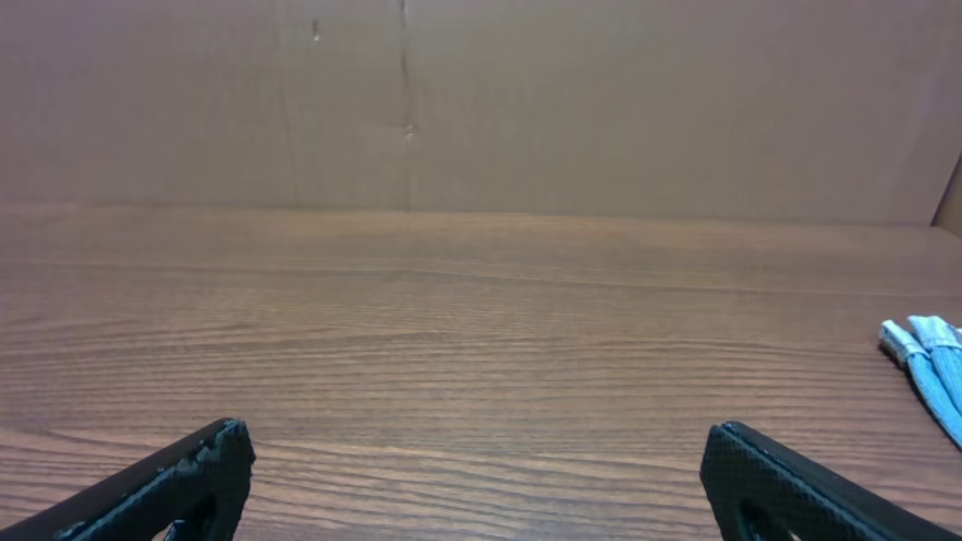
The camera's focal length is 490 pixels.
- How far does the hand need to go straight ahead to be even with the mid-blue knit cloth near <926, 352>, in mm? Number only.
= 240
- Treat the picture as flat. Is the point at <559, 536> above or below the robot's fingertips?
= below
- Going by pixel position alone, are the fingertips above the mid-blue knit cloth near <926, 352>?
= no
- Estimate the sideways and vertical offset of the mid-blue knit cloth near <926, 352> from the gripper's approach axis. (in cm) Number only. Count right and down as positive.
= 34.2, 14.0
